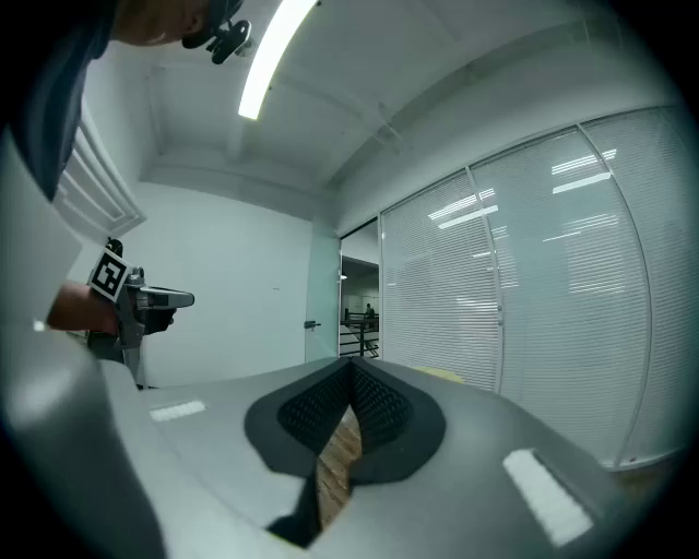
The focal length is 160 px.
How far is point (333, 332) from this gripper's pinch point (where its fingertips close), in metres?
2.289

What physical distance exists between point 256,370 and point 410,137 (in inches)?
137.04

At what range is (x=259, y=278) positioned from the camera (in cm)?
196.9

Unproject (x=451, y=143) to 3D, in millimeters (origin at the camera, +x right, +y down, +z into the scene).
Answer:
(981, -1308, 1192)

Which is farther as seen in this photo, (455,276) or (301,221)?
(301,221)

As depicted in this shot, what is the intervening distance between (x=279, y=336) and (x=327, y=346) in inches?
25.38

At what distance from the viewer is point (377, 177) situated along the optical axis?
2032 millimetres

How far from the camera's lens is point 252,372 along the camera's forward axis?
1.713 m

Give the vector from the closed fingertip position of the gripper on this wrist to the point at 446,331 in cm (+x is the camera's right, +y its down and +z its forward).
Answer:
(76.7, 37.7, 107.0)

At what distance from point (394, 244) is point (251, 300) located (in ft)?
6.024

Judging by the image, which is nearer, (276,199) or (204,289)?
(204,289)

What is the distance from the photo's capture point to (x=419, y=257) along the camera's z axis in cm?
146.0

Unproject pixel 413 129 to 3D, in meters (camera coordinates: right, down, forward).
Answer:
(0.772, -1.836, 1.558)

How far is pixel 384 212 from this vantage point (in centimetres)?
187.9

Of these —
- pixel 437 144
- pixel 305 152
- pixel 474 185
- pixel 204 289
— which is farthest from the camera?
pixel 305 152

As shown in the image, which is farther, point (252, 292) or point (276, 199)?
point (276, 199)

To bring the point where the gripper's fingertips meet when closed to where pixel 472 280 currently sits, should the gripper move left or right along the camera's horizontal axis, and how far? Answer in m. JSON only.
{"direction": "right", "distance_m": 0.914}

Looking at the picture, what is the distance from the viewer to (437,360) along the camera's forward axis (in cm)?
118.1

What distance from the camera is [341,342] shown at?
2820mm

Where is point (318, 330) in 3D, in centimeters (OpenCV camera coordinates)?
(-37.6, 61.1, 183.9)

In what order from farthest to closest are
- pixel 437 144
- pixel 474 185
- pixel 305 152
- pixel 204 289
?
pixel 305 152
pixel 204 289
pixel 437 144
pixel 474 185

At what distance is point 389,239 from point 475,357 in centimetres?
138.5

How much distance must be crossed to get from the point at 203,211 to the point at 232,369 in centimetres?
202.7

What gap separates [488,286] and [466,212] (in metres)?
0.619

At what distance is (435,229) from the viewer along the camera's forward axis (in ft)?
4.467

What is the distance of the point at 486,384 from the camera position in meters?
0.841

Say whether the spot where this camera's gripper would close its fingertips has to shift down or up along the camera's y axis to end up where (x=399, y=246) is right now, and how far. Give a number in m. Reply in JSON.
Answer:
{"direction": "up", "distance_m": 0.382}
